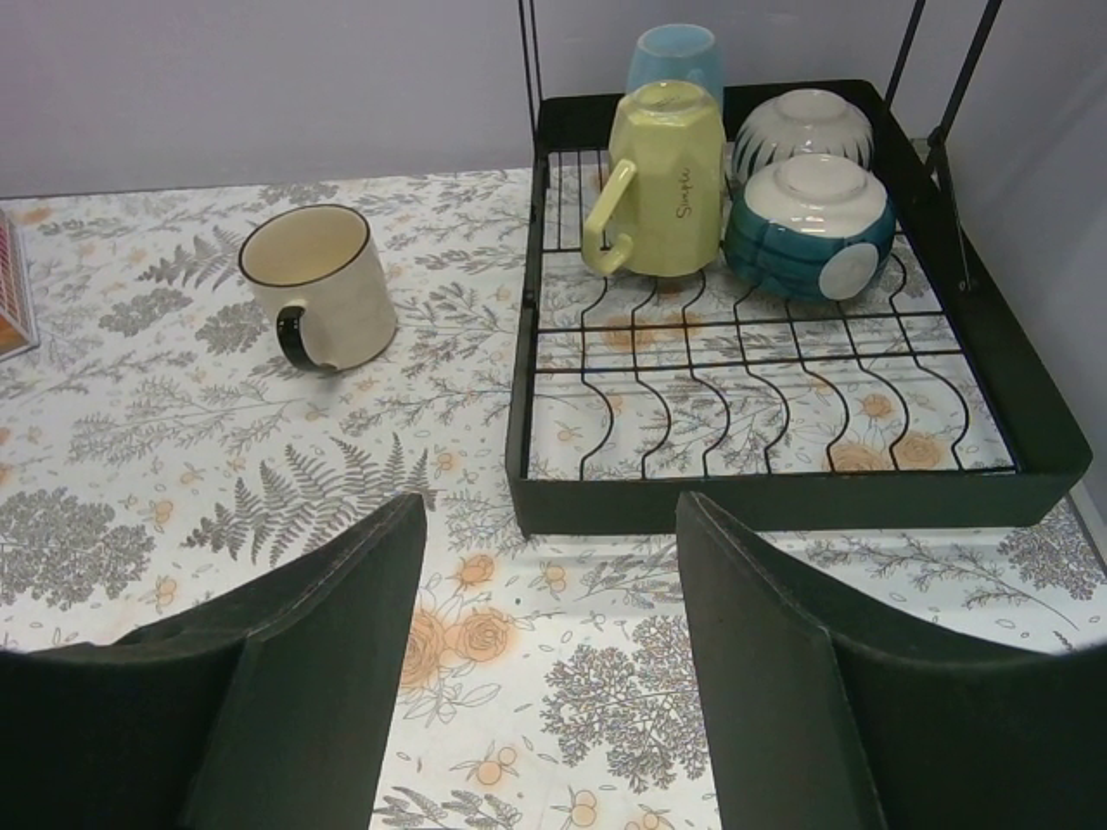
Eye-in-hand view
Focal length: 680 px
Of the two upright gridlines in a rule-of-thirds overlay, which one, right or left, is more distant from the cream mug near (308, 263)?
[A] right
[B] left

A

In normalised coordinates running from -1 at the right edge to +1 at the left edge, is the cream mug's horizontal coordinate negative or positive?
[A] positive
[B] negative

A

